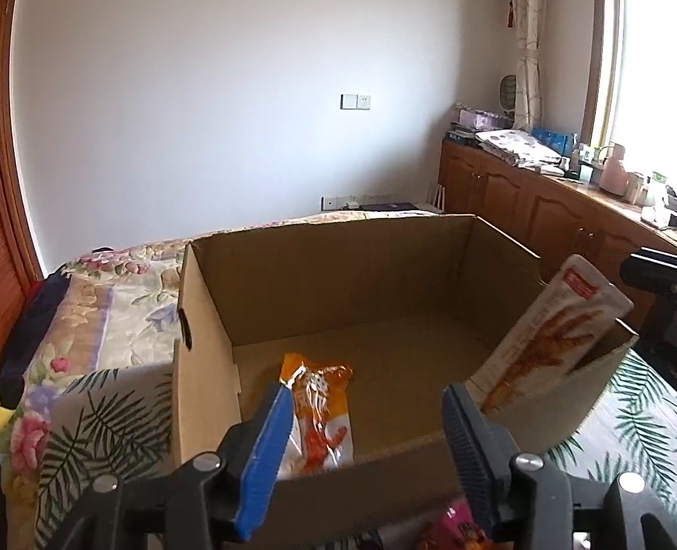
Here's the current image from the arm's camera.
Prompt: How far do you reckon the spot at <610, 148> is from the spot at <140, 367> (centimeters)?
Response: around 182.4 cm

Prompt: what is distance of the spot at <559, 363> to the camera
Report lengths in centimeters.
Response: around 23.7 cm

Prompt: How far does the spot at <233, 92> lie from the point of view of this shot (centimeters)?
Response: around 161.9 cm

